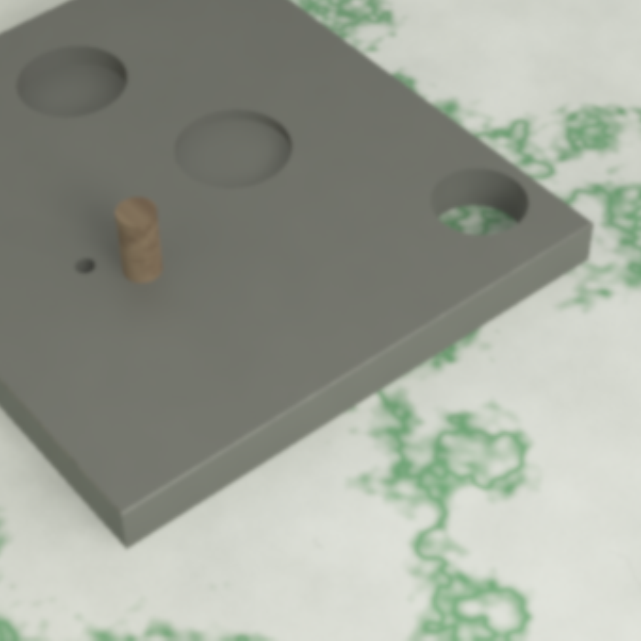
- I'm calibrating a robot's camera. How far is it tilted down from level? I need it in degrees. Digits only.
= 47
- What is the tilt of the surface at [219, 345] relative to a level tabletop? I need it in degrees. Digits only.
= 0
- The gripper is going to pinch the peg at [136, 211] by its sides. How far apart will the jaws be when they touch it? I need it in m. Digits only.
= 0.013
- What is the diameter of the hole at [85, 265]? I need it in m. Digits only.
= 0.007
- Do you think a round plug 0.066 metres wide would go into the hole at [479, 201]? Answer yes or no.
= no
